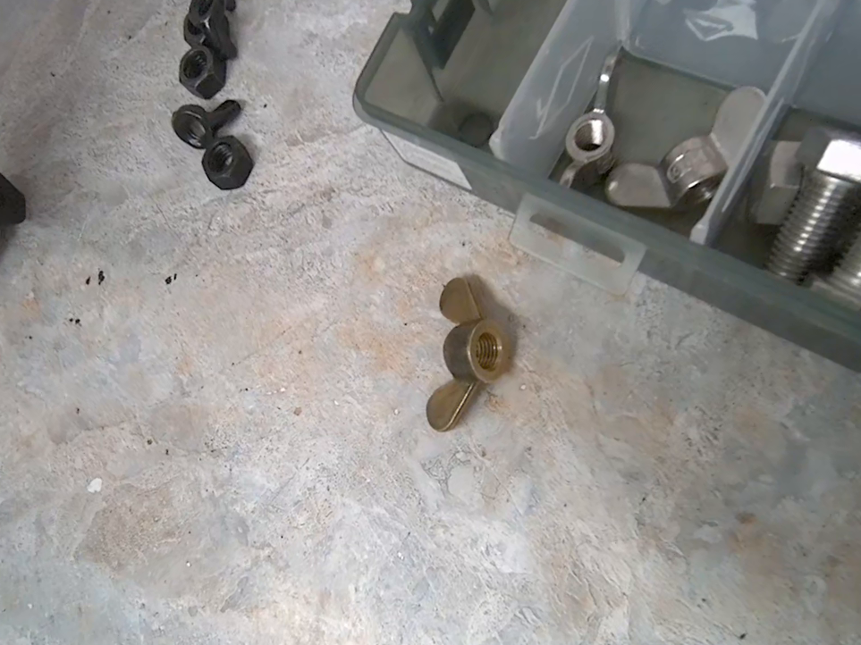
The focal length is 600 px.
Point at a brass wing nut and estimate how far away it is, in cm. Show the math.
Pixel: (479, 347)
Endpoints: (443, 352), (509, 361)
Apparent size = sqrt((509 - 443)^2 + (361 - 352)^2) = 67 px
Actual size: about 2.6 cm
Depth = focal length * actual size / apparent size = 600 * 2.6 / 67 = 23.3 cm
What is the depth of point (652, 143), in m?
0.227
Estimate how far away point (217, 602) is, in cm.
26.5
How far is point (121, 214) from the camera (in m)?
0.324
